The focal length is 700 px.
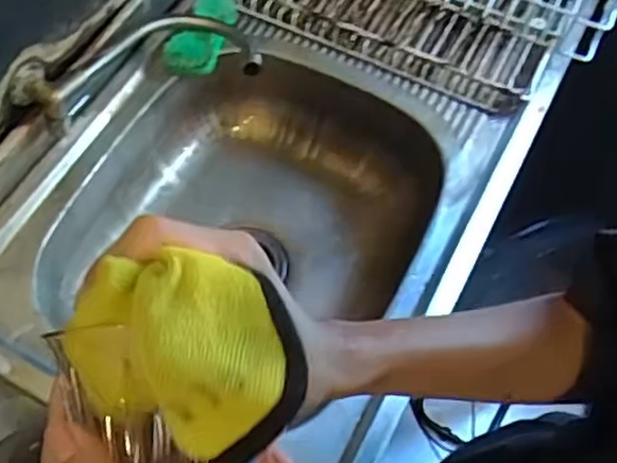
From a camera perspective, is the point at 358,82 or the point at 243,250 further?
the point at 358,82

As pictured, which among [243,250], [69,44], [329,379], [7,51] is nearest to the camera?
[243,250]

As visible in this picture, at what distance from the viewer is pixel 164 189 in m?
0.936

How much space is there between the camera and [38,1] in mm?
710

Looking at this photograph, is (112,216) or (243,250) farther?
(112,216)

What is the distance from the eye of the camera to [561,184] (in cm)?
108.1

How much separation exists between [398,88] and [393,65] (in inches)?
1.19

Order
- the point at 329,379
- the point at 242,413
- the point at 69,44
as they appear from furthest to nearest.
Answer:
the point at 69,44 > the point at 329,379 > the point at 242,413

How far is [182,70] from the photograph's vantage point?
0.867m

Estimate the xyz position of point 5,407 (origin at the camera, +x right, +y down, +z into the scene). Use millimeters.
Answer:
(-298, 173, 661)

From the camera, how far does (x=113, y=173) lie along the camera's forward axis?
851 mm

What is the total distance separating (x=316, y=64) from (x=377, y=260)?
266 millimetres

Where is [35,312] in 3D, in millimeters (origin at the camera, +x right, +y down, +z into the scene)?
(-291, 86, 721)

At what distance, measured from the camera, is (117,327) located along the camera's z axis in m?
0.255

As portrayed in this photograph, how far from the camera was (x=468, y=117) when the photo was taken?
894 mm

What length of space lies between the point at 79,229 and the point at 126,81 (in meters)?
0.204

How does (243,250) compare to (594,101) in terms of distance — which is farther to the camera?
(594,101)

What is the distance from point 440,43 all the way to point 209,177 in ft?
1.133

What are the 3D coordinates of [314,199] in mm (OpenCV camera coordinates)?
(6, -44, 981)

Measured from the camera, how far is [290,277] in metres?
0.926

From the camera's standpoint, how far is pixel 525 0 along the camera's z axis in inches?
37.23

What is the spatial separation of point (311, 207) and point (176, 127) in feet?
0.713

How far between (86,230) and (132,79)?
20.4 centimetres
